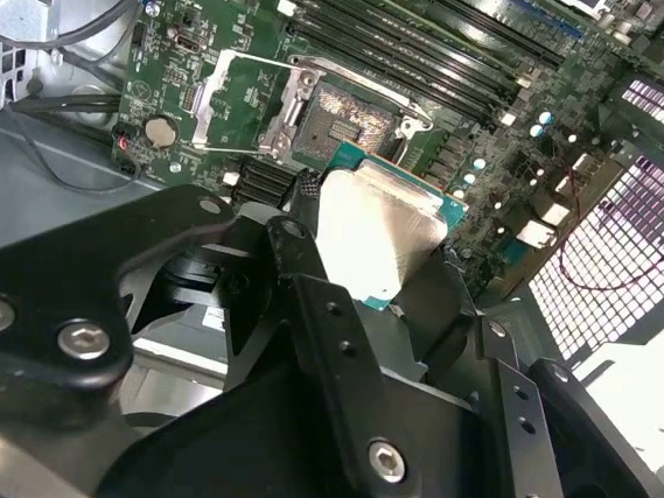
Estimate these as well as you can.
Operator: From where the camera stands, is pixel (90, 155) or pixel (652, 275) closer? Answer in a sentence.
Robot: Between pixel (90, 155) and pixel (652, 275), the one closer to the camera is pixel (652, 275).
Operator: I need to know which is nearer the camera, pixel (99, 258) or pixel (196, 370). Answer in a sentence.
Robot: Pixel (99, 258) and pixel (196, 370) differ in depth, and the closer of them is pixel (99, 258).
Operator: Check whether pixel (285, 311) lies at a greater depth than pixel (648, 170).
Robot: no
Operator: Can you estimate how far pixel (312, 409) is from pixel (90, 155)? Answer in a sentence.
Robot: As the crow flies, pixel (90, 155) to pixel (312, 409) is 32.3 cm.
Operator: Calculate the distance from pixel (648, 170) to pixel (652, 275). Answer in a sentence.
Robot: Taking depth into account, pixel (648, 170) and pixel (652, 275) are 6.9 cm apart.
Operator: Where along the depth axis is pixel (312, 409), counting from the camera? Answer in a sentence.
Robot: In this image, the depth of pixel (312, 409) is roughly 7.0 cm.
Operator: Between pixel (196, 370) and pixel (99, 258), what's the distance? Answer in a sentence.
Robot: From pixel (196, 370) to pixel (99, 258) it is 17.0 cm.
